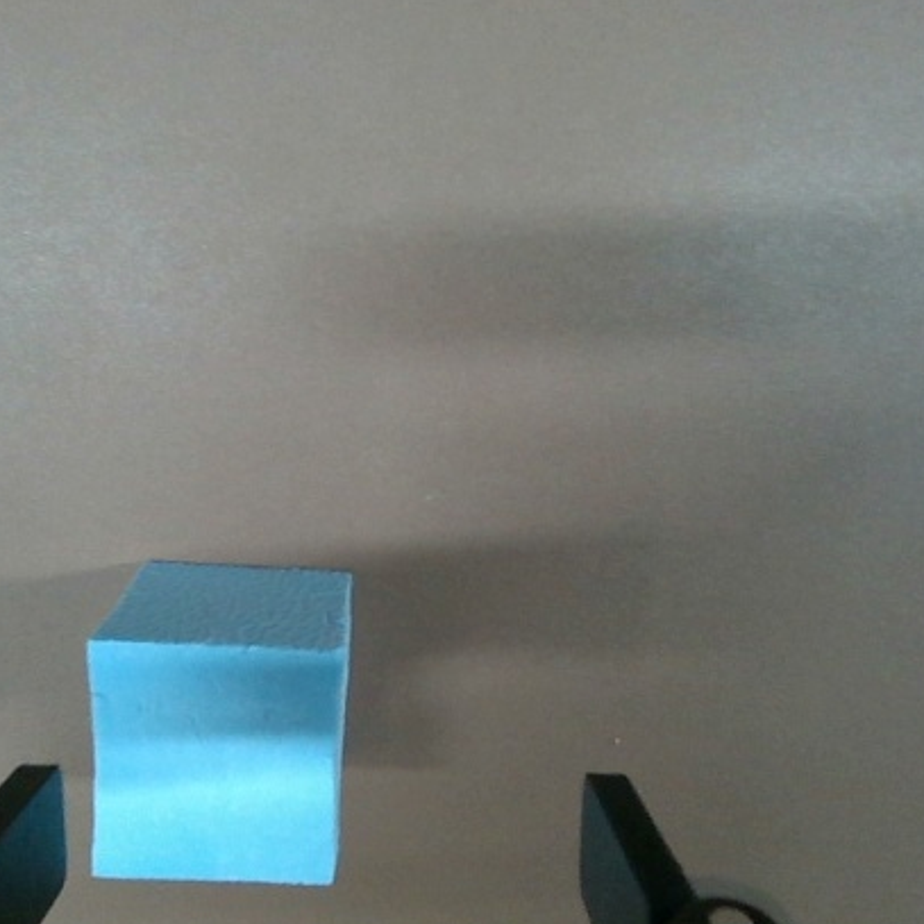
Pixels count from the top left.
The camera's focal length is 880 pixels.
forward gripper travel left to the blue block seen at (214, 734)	3 cm
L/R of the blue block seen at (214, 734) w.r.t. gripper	Left
